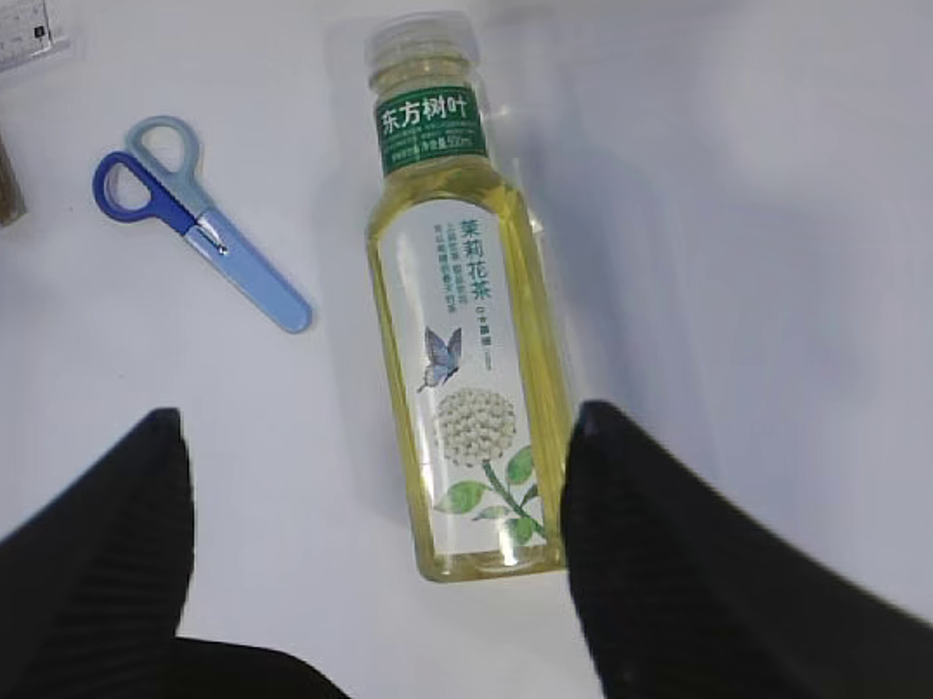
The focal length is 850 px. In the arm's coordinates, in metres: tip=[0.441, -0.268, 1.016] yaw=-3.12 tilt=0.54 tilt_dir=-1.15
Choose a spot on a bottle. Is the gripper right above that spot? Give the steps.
Bottle: at (463, 358)
Spot straight below the gripper: (479, 358)
Error right in the picture ≈ -0.005 m
Error up in the picture ≈ 0.000 m
Picture right, in the arm's axes = (cos(yaw), sin(yaw)) = (cos(-3.12), sin(-3.12)) = (-1.000, -0.022)
Picture up, in the arm's axes = (-sin(yaw), cos(yaw)) = (0.022, -1.000)
Move = error right * picture right + error up * picture up = -0.005 * (-1.000, -0.022) + 0.000 * (0.022, -1.000) = (0.005, 0.000) m
New position = tip + move = (0.441, -0.268) + (0.005, 0.000) = (0.446, -0.268) m
Distance to move = sqrt(0.005^2 + 0.000^2) = 0.005 m
Lined up (within 0.02 m)? 0.005 < 0.02, so yes
